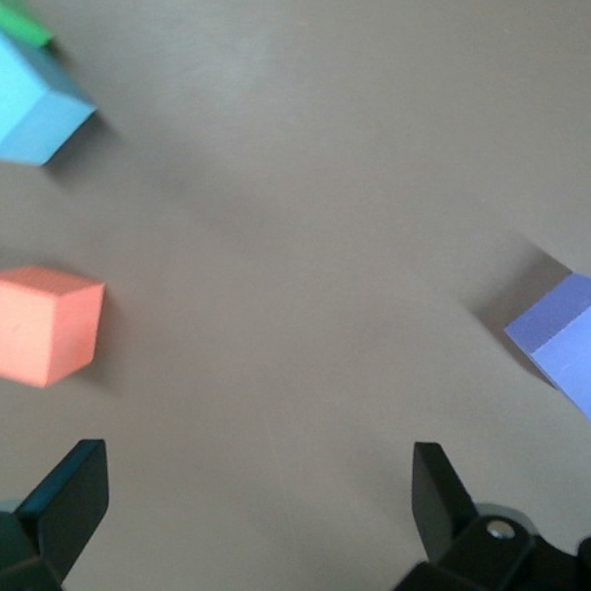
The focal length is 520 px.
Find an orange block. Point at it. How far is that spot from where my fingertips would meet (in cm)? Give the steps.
Where the fingertips would meet: pixel (259, 471), depth ≈ 16.4 cm
Orange block: pixel (35, 326), depth ≈ 33.5 cm
Forward = object depth − fingertip depth = 33.5 − 16.4 = 17.1 cm
Right of the fingertips ≈ -15.6 cm
Down from the fingertips ≈ -2.9 cm
Distance = √(forward² + right² + down²) = √(17.1² + (-15.6)² + (-2.9)²) = 23.3 cm
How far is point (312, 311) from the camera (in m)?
0.372
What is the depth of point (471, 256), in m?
0.353
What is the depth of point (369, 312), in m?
0.367
